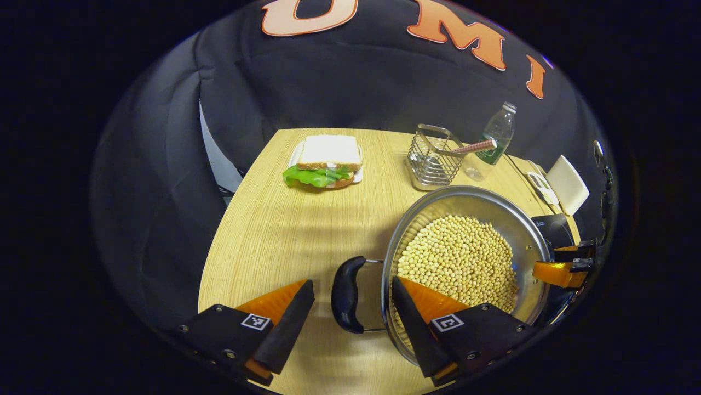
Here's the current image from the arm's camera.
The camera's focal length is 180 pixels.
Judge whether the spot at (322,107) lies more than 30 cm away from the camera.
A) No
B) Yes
B) Yes
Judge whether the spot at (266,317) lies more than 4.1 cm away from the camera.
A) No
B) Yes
B) Yes
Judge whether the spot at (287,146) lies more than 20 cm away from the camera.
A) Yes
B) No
A) Yes
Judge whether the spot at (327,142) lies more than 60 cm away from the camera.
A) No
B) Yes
A) No
